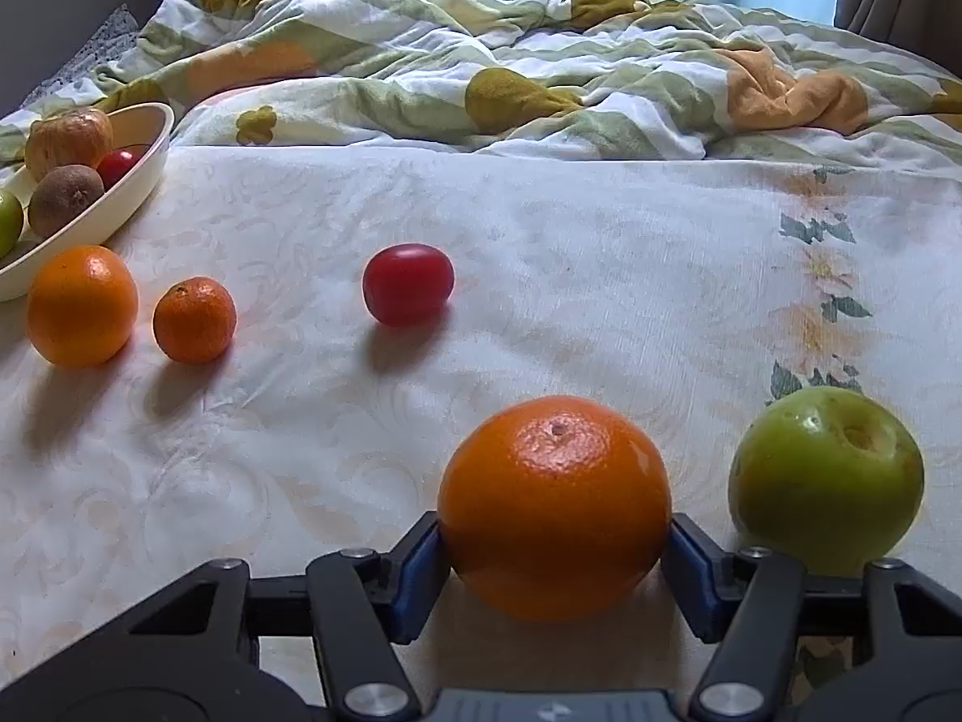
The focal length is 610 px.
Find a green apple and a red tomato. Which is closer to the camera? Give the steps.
Green apple: at (827, 479), depth ~ 12.8 cm
Red tomato: at (408, 284), depth ~ 20.8 cm
Comparison: 12.8 < 20.8
Closer to the camera: green apple
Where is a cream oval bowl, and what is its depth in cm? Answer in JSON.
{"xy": [130, 186], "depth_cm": 26.7}
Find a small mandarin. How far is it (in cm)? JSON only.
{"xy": [193, 319], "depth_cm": 19.9}
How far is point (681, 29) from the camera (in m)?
0.829
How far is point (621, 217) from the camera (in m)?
0.253
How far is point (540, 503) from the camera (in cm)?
11.9
